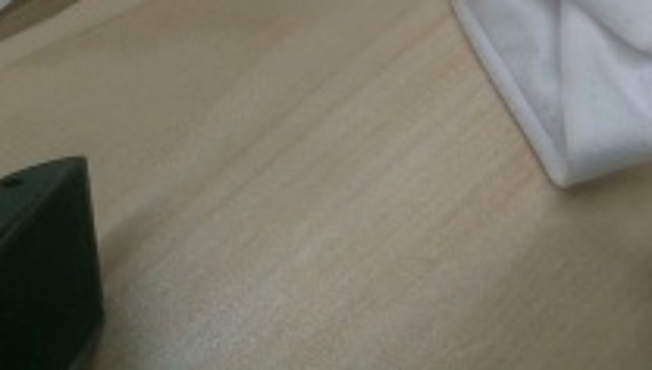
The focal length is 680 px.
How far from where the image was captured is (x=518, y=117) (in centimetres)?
11.8

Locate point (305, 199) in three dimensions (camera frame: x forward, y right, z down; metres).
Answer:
(0.111, -0.003, 0.002)

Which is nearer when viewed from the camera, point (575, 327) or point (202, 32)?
point (575, 327)

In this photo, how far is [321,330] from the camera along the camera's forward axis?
0.335ft

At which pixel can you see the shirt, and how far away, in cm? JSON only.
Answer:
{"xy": [603, 86], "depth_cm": 9.9}

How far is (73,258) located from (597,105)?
0.074 m

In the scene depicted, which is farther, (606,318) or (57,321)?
(606,318)

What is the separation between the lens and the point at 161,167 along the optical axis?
0.371ft

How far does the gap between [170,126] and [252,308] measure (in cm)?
3.5

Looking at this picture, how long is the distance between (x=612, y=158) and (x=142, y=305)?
0.247 ft

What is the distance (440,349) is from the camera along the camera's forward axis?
0.332 ft

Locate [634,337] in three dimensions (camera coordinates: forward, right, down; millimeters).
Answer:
(103, 46, 22)

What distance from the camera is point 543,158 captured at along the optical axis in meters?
0.114

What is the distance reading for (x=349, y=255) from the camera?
10.7 centimetres

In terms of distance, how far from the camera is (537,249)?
0.108m

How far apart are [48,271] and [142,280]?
0.030 metres

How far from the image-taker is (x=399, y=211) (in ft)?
0.363
